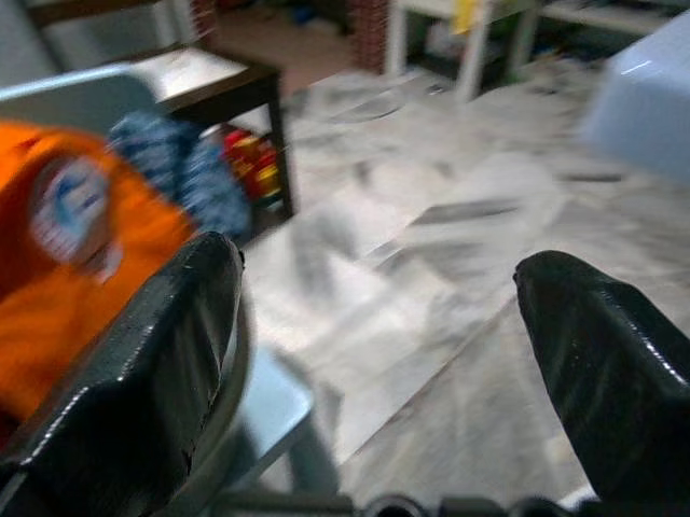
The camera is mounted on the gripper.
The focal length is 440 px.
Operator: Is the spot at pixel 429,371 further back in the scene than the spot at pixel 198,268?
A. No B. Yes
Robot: B.
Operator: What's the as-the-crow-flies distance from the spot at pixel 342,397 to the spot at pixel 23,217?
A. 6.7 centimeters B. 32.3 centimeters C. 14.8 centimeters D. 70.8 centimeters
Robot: D.
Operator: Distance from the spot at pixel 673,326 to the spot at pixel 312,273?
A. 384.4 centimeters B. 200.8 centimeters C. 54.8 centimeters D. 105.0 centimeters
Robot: D.
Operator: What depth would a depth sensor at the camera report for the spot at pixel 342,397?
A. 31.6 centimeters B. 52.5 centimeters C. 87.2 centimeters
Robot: C.
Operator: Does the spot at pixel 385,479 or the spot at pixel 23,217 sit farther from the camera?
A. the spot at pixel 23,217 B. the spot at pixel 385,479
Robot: B.
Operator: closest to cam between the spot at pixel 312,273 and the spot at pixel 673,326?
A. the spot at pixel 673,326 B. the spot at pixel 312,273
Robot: A.
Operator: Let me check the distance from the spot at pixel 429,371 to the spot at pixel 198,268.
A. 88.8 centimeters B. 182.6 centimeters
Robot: A.
